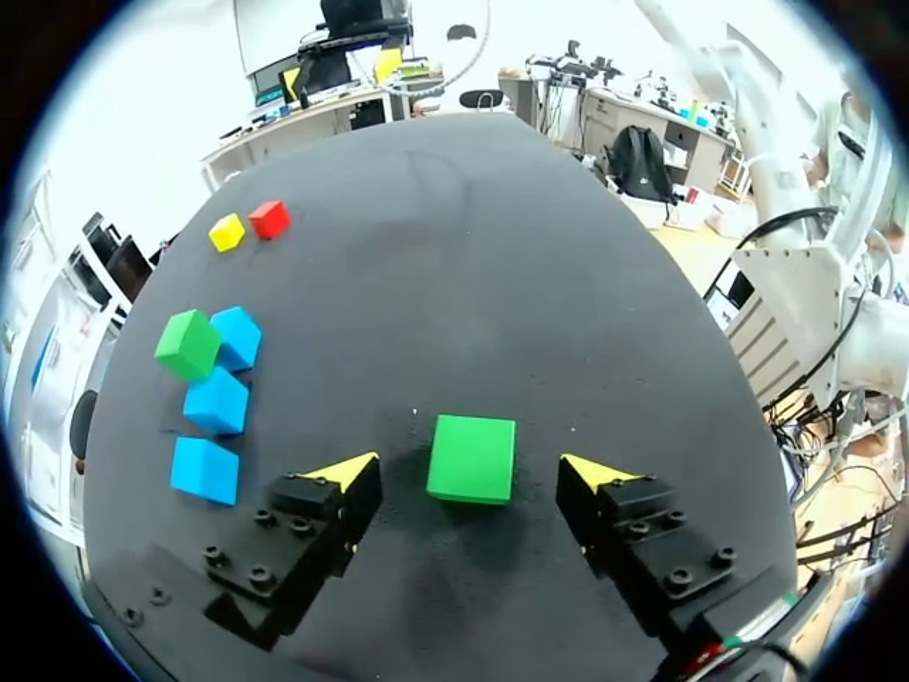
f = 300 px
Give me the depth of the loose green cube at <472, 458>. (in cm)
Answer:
Maybe 10.2 centimeters.
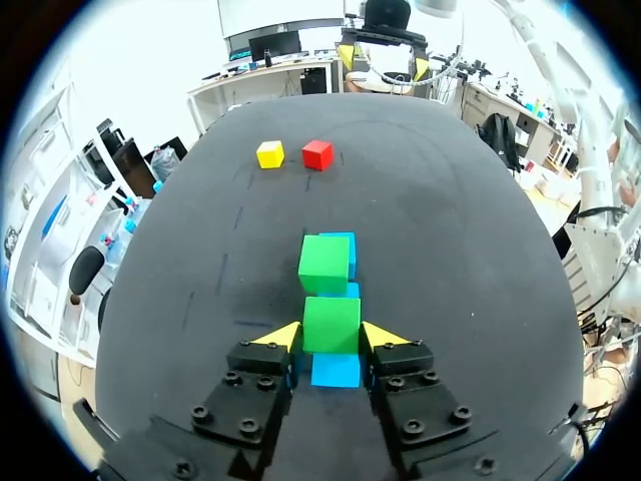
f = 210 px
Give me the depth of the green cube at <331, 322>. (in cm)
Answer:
Maybe 10.4 centimeters.
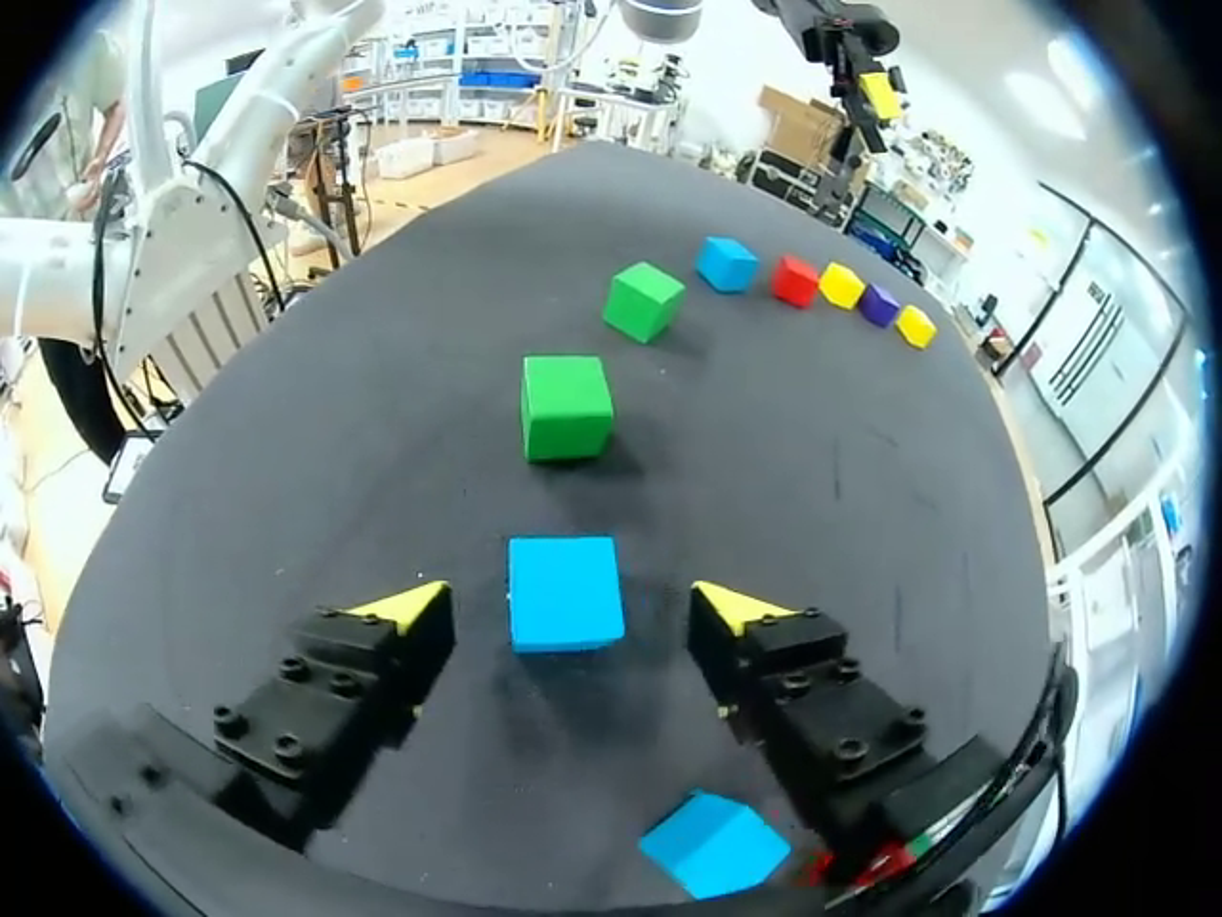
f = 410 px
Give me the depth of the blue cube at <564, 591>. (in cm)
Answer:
Maybe 10.5 centimeters.
